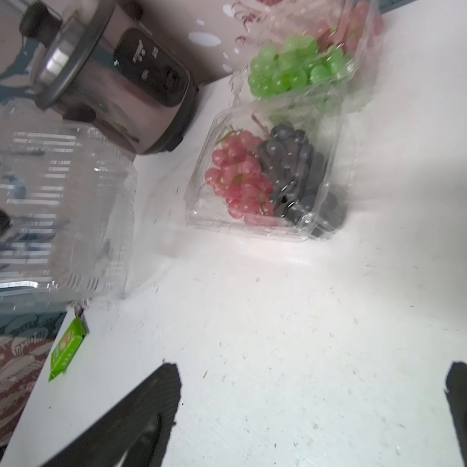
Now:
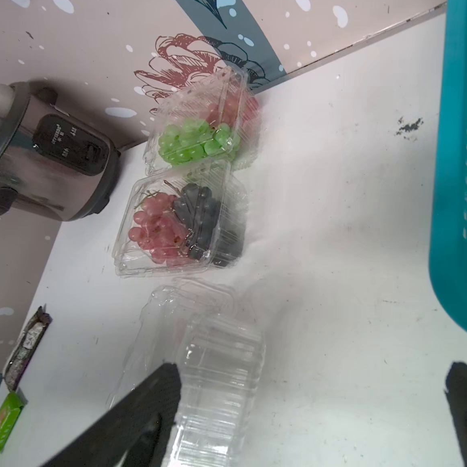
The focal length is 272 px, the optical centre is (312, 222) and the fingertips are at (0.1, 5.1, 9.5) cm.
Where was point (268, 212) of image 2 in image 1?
[387, 174]
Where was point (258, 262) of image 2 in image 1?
[367, 241]
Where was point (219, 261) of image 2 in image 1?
[314, 230]
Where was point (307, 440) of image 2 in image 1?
out of view
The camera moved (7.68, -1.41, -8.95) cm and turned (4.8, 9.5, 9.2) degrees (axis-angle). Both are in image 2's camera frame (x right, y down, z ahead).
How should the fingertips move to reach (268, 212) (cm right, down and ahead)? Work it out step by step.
Same point in image 1: (387, 174)
Lens distortion: small
Without the rotation = (387, 174) rotated by (-4.8, -9.5, -9.2) degrees = (333, 191)
Parallax in x = 333 - 268 = 65 px
Pixels from centre = 333 - 312 = 21 px
Depth = (focal length * move right - pixels from centre * move ahead) / parallax = (272 * 7.68 - 21 * (-8.95)) / 65 = (2088.96 - (-187.95)) / 65 = 2276.91 / 65 = 35.0 cm
Right of the camera = (x - centre x) * depth / focal length = (268 - 312) * 35.0 / 272 = -5.7 cm
Down from the camera = (y - centre y) * depth / focal length = (212 - 222) * 35.0 / 272 = -1.3 cm
From the fingertips = (right, down, depth) - fingertips = (-5.7, -1.3, 35.0) - (0.1, 5.1, 9.5) = (-5.8, -6.4, 25.5) cm
Would the fingertips close on that exact spot? no
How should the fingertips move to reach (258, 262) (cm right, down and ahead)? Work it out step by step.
Same point in image 1: (367, 241)
Lens distortion: small
Without the rotation = (367, 241) rotated by (-4.8, -9.5, -9.2) degrees = (326, 258)
Parallax in x = 326 - 258 = 68 px
Pixels from centre = 326 - 312 = 14 px
Depth = (focal length * move right - pixels from centre * move ahead) / parallax = (272 * 7.68 - 14 * (-8.95)) / 68 = (2088.96 - (-125.3)) / 68 = 2214.26 / 68 = 32.6 cm
Right of the camera ≈ -6.4 cm
Down from the camera ≈ 4.5 cm
From the fingertips = (right, down, depth) - fingertips = (-6.4, 4.5, 32.6) - (0.1, 5.1, 9.5) = (-6.5, -0.6, 23.1) cm
Would the fingertips close on that exact spot? no
